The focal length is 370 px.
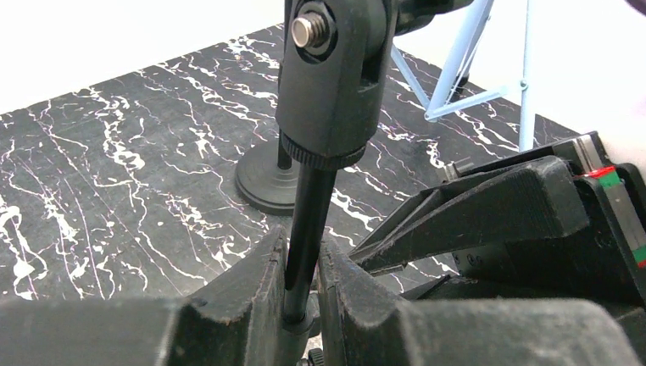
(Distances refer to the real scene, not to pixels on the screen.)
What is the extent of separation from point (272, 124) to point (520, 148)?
30.5 cm

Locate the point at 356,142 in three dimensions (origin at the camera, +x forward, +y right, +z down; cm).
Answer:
(8.4, 0.7, -0.9)

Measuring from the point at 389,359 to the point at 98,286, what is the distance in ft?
1.150

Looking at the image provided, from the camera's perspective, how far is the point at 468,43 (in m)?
0.443

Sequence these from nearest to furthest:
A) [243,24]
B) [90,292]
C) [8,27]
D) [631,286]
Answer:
[631,286] < [90,292] < [8,27] < [243,24]

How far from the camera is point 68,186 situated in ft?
1.261

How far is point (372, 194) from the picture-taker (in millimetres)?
437

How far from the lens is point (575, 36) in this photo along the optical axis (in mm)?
574

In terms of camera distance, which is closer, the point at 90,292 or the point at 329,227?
the point at 90,292

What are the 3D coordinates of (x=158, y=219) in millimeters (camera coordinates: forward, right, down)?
(370, -170, 38)

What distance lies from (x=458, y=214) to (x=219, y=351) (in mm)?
110

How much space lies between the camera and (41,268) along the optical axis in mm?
316

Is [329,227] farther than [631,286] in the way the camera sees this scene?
Yes

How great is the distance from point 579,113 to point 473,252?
0.576 m

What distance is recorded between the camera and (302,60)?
0.076 metres

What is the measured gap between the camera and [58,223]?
0.351m

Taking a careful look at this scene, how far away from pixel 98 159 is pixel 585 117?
723mm

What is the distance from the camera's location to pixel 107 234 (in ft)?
1.147

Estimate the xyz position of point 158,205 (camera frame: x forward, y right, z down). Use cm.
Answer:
(38.3, -17.7, 2.4)

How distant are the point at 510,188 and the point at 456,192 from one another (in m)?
0.050

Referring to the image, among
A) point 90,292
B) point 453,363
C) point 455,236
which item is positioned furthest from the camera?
point 90,292

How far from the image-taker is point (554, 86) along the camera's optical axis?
624 millimetres

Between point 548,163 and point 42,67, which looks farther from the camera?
point 42,67
